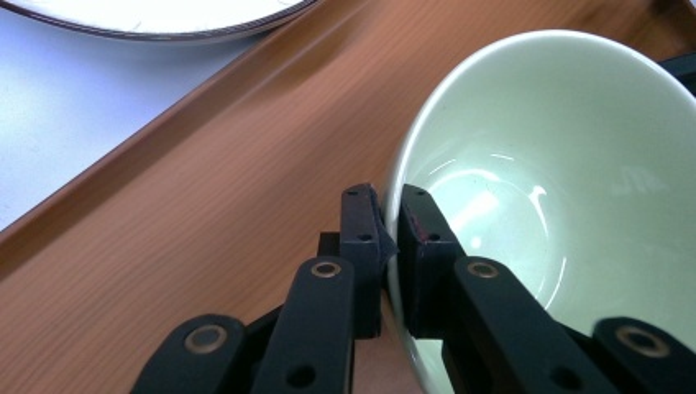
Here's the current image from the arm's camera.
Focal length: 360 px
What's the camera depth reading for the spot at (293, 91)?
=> 5.8 inches
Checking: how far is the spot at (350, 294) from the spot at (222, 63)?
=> 4.6 inches
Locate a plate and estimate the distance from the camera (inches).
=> (164, 17), 5.1 inches
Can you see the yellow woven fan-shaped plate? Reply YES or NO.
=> NO
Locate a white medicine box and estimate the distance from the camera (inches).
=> This image doesn't seem to have a white medicine box in it.
